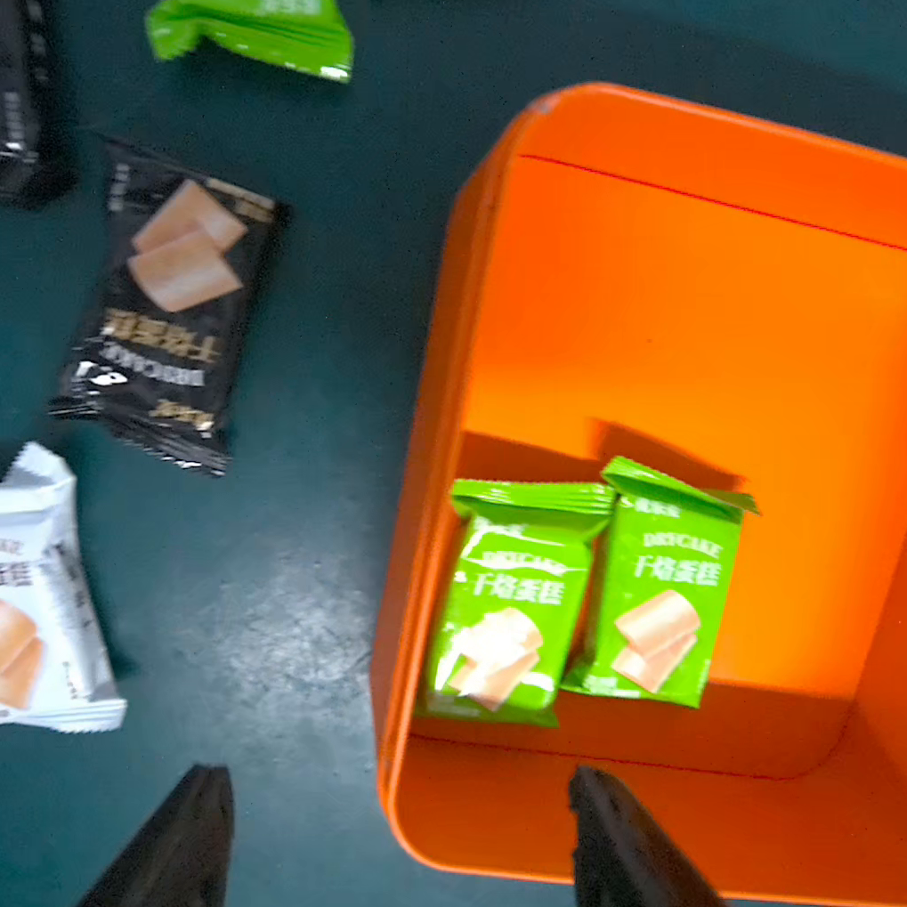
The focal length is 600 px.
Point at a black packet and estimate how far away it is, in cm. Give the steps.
Position in the image: (153, 360)
Edge pixels: (96, 292), (247, 325)
Apparent size = √((247 - 96)² + (325 - 292)²) = 155 px
Real size ≈ 4.3 cm
Distance from the camera = focal length · real size / apparent size = 600 · 4.3 / 155 = 16.6 cm
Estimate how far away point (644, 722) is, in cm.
21.8
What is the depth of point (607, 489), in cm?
19.1
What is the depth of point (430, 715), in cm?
19.4
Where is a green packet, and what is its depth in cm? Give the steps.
Position in the image: (651, 638)
Edge pixels: (620, 697), (683, 483)
Apparent size = √((683 - 620)² + (697 - 483)²) = 223 px
Real size ≈ 6.9 cm
Distance from the camera = focal length · real size / apparent size = 600 · 6.9 / 223 = 18.6 cm
